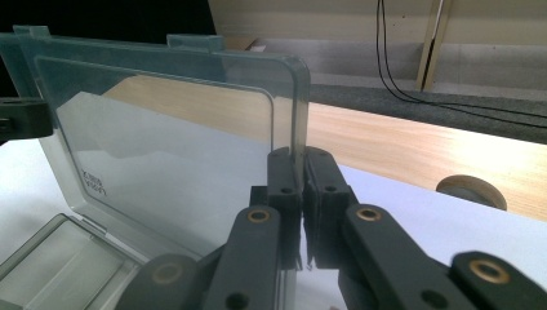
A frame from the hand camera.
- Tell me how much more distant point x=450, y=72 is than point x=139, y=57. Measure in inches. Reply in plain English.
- Point x=450, y=72 sits 50.3 inches further back.
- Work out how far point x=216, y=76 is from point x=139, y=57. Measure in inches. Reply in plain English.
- Approximately 2.3 inches.
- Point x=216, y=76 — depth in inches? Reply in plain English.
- It's about 4.6 inches away.
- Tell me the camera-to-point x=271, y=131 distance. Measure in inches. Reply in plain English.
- Close to 4.4 inches.
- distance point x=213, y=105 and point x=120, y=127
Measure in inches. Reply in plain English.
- Around 3.7 inches, point to point.
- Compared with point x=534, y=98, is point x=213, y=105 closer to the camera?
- yes
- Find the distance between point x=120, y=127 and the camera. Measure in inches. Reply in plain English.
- The depth is 7.4 inches.
